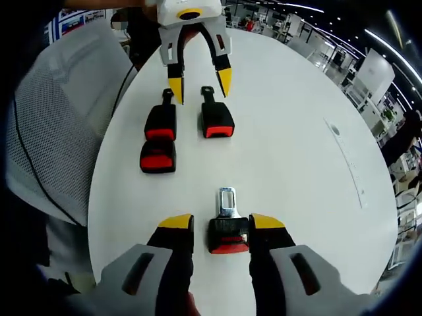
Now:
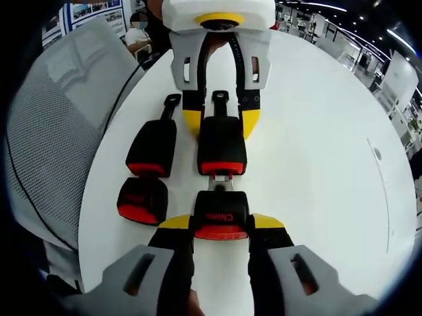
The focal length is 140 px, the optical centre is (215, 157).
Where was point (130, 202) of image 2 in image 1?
[152, 153]
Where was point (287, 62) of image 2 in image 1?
[257, 61]
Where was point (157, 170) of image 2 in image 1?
[169, 135]
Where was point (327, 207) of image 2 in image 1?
[291, 160]
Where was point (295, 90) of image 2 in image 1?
[262, 83]
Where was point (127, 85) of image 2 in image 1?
[125, 81]
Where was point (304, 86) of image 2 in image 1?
[270, 80]
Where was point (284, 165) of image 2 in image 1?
[253, 132]
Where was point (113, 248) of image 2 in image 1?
[130, 203]
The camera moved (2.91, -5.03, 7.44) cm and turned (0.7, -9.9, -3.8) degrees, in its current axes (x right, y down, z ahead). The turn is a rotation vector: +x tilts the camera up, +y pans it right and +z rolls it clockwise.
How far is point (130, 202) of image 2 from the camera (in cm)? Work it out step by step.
Same point in image 1: (152, 153)
Lens distortion: too large to triangulate
Depth: about 11.1 cm
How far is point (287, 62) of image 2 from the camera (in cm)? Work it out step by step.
Same point in image 1: (257, 61)
Lens distortion: too large to triangulate
Depth: about 34.2 cm
